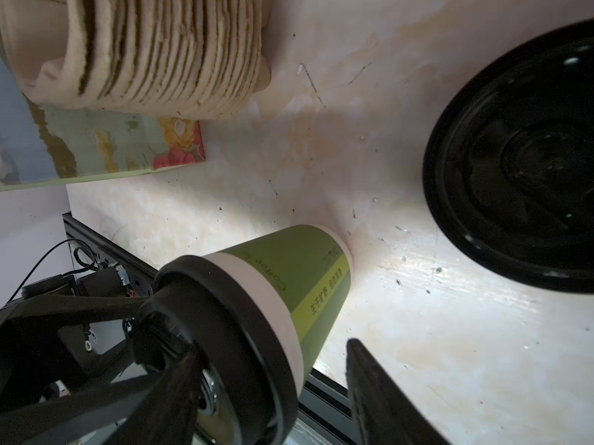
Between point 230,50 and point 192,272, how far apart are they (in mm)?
107

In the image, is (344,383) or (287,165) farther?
(344,383)

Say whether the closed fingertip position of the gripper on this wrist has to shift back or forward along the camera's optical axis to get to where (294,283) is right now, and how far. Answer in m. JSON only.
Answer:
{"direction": "forward", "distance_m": 0.025}

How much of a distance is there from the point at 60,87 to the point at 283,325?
0.424ft

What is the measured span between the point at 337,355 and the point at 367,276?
0.078 meters

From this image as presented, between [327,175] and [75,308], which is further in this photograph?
[327,175]

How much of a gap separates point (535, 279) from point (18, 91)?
0.289 metres

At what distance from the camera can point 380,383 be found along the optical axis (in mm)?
75

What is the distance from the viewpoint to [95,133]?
17.0 centimetres

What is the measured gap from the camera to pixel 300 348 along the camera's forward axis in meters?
0.106

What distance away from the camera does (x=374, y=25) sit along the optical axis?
15.0 centimetres

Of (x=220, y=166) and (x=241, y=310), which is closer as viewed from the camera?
(x=241, y=310)

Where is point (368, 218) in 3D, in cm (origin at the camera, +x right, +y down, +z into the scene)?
(4.9, -0.3, 18.0)

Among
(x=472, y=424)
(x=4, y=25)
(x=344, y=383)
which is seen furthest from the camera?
(x=344, y=383)

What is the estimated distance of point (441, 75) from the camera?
14.1 cm

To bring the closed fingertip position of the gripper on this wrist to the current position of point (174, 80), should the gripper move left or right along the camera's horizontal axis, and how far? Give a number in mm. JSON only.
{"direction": "left", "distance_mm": 50}

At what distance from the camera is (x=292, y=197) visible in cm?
20.7

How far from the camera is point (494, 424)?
171mm

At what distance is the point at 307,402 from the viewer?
25.3 centimetres

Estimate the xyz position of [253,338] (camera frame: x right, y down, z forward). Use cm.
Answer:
(-1.7, 3.9, 9.2)

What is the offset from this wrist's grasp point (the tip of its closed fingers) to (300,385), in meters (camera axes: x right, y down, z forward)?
(0.009, 0.014, 0.008)

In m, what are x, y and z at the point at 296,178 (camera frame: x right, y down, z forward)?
(-0.002, -0.033, 0.201)

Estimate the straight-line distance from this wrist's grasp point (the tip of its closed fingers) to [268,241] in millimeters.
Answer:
60

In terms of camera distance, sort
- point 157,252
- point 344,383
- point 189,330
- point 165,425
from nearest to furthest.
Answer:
1. point 165,425
2. point 189,330
3. point 344,383
4. point 157,252

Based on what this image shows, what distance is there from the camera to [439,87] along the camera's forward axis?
14.2cm

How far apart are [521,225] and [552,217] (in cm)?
1.0
